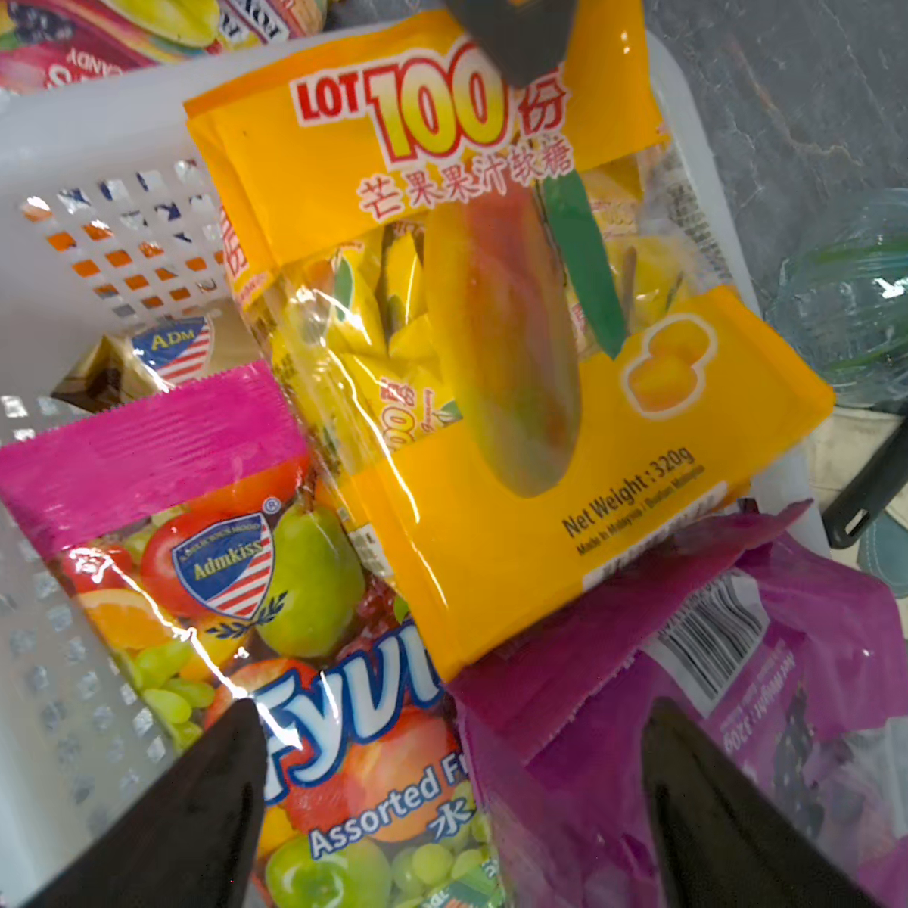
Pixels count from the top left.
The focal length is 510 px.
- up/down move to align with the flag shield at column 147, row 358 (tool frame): 3.5 centimetres up
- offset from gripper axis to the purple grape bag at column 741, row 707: 8.1 centimetres right; 3.7 centimetres down
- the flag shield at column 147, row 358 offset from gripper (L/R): 10.3 centimetres left
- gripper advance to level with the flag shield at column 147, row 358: 10.3 centimetres
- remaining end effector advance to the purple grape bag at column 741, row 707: 3.5 centimetres
